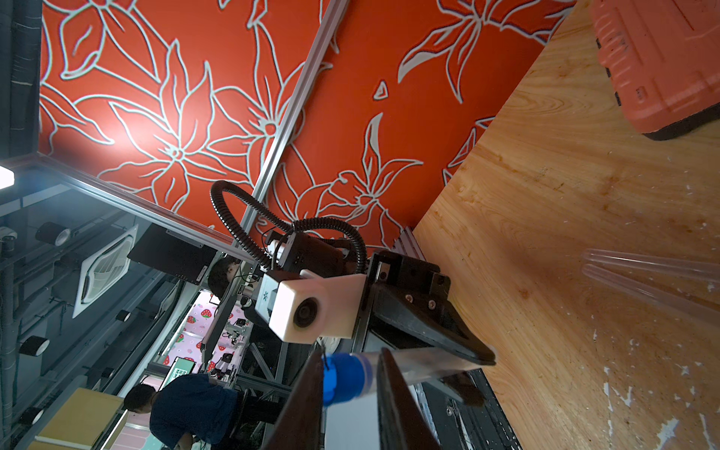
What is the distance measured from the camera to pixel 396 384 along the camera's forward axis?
76mm

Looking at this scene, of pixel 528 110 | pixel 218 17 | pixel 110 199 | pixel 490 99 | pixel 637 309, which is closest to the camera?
pixel 637 309

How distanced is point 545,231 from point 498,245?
73 mm

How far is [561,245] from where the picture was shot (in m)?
0.334

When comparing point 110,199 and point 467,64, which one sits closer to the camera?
point 467,64

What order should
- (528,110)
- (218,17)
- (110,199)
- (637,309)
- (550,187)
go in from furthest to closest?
(110,199)
(218,17)
(528,110)
(550,187)
(637,309)

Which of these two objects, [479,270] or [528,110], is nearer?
[479,270]

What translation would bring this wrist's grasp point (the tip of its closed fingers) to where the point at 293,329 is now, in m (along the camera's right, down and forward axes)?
(-0.036, 0.011, 0.056)

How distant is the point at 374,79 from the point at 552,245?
0.474 metres

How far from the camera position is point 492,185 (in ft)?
1.609

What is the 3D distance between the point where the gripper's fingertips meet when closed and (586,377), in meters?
0.311

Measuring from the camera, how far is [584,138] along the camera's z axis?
1.191ft

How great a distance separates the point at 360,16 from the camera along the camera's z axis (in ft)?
1.765

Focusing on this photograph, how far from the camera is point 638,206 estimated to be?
27.8cm

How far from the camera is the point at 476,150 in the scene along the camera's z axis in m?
0.580

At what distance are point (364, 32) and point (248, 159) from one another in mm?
391

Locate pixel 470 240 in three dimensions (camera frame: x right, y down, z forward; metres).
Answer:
(0.227, 0.037, 0.483)

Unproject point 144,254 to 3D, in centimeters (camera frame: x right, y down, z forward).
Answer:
(-67.1, 10.5, 81.5)

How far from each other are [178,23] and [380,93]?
1.464ft

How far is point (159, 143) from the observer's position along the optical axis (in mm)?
626

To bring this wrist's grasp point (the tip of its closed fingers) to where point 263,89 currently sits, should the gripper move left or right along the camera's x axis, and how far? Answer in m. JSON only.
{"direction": "left", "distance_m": 0.205}

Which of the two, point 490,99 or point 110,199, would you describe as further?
point 110,199

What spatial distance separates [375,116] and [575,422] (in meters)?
0.589

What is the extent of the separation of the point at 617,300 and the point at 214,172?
77.8 centimetres

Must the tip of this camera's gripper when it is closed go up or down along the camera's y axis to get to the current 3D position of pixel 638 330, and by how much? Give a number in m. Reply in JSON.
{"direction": "down", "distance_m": 0.049}

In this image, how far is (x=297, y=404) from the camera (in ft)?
0.225

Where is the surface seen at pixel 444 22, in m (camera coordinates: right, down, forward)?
(0.200, -0.399, 0.548)
